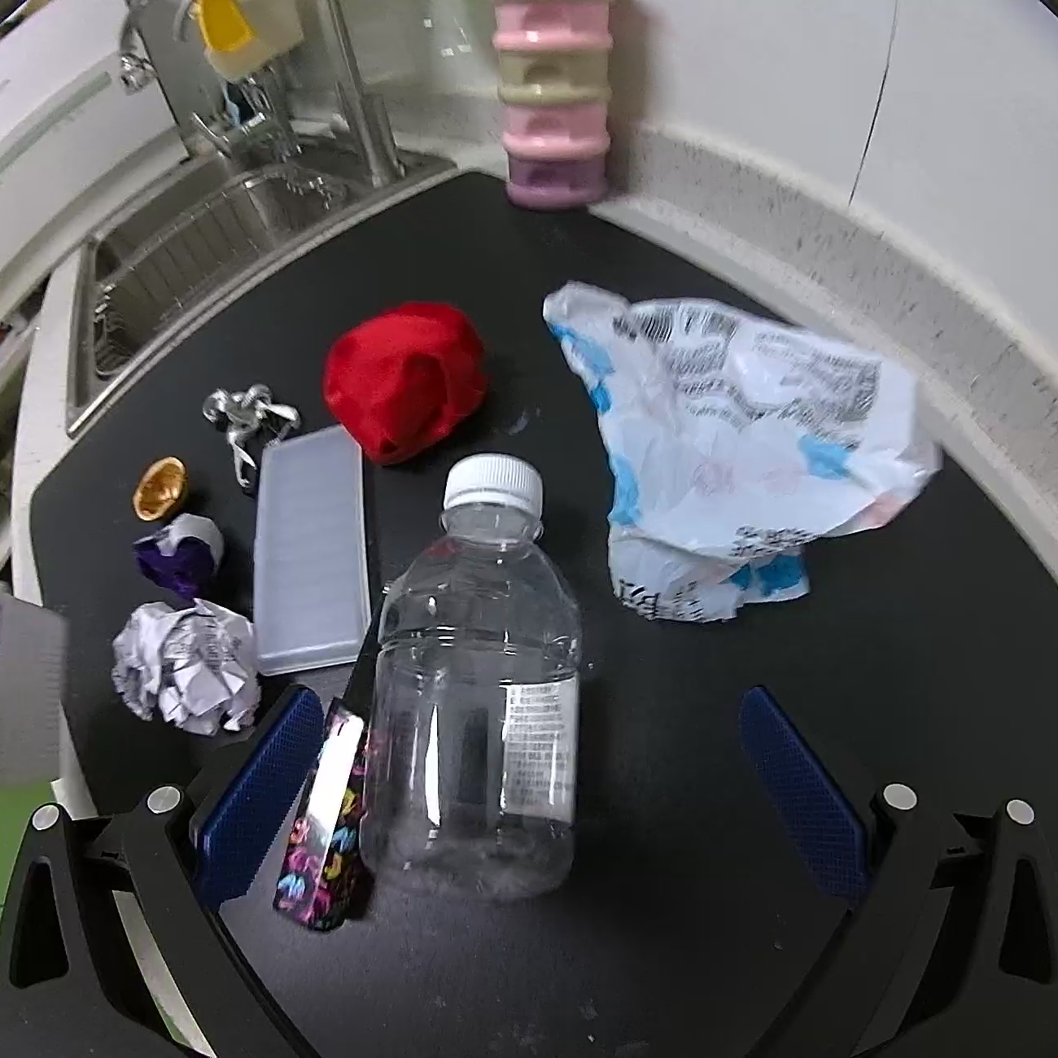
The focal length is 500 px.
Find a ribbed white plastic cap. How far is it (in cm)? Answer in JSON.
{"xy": [480, 479], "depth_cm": 15.4}
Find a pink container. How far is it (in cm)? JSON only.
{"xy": [544, 133], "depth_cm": 23.7}
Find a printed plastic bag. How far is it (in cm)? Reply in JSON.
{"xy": [752, 439], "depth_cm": 14.8}
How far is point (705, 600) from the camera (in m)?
0.153
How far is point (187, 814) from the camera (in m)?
0.060
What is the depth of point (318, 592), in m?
0.183
